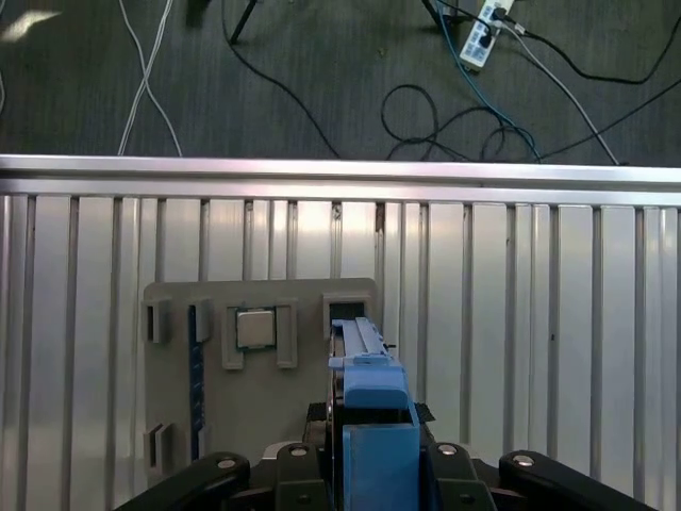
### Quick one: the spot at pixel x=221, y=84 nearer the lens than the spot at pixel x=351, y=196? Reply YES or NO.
NO.

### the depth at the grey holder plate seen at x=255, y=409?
369 mm.

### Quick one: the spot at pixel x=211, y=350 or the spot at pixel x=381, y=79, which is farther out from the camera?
The spot at pixel x=381, y=79.

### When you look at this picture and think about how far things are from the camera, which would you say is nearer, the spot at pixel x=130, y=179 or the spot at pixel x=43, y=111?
The spot at pixel x=130, y=179.

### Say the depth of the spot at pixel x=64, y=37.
1243 mm.

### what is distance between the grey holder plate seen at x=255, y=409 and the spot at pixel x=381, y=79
1109 mm.

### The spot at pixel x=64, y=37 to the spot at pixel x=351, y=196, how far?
1336 mm.

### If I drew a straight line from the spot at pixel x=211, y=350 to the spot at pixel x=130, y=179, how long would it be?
173 mm.

